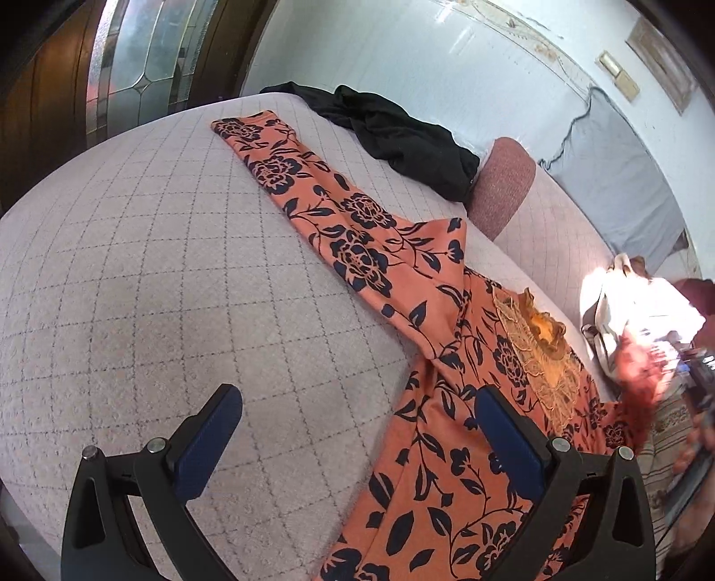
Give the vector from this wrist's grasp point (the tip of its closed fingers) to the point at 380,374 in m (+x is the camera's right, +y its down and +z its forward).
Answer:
(0.018, 0.014, 0.064)

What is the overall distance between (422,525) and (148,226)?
11.08 inches

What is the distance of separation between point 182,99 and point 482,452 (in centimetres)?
107.2

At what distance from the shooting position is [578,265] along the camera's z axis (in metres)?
0.499

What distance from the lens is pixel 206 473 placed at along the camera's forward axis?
0.066 metres

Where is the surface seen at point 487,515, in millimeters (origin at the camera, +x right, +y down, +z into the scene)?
(94, 151, 138)

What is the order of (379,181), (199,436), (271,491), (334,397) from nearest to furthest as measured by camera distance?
(199,436)
(271,491)
(334,397)
(379,181)

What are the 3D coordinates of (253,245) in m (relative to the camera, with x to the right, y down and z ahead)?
(-0.082, -0.048, 0.204)

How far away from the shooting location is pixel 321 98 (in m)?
0.443

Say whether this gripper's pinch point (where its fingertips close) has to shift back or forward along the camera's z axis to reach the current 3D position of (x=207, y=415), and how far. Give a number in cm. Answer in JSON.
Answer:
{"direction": "back", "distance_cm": 5.3}

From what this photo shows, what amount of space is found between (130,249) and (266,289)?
11.1 centimetres

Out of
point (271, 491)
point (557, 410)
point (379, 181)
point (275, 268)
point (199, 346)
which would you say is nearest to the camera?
point (271, 491)

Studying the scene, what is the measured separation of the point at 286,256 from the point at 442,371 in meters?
0.151

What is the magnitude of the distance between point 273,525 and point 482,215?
0.612 metres

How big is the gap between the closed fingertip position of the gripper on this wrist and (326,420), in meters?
0.045

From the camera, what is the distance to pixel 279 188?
0.244 meters

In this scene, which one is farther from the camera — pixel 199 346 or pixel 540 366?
pixel 540 366

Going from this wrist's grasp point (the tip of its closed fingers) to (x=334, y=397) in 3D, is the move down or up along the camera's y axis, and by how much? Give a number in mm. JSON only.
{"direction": "down", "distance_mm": 23}

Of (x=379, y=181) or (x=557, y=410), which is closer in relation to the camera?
(x=557, y=410)

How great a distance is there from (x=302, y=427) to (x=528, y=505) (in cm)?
20.9

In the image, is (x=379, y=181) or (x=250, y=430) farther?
(x=379, y=181)

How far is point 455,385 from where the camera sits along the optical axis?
191 millimetres

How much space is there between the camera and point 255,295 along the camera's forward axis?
0.594 ft

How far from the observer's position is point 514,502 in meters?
0.153

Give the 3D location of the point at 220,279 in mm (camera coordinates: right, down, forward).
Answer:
(-94, -19, 174)

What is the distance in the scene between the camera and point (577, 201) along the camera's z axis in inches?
20.23

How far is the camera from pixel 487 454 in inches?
6.75
